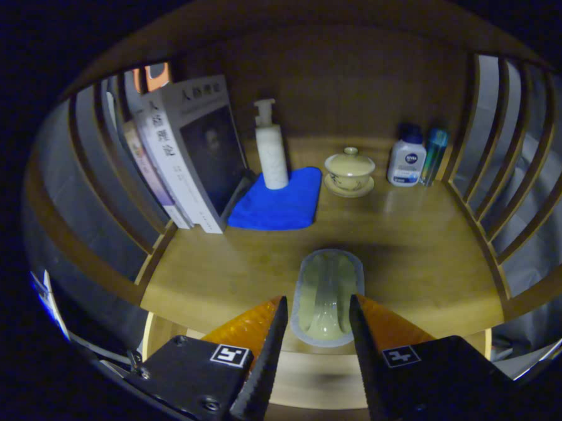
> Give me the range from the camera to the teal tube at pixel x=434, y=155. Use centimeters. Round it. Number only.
27
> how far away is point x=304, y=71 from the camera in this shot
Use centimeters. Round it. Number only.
25
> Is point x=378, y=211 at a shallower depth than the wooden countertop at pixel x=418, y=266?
No.
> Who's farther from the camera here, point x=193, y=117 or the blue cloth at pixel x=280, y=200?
blue cloth at pixel x=280, y=200
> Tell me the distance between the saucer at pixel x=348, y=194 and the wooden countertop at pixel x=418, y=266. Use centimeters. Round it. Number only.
17
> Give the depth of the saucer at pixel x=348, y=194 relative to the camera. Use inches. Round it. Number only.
13
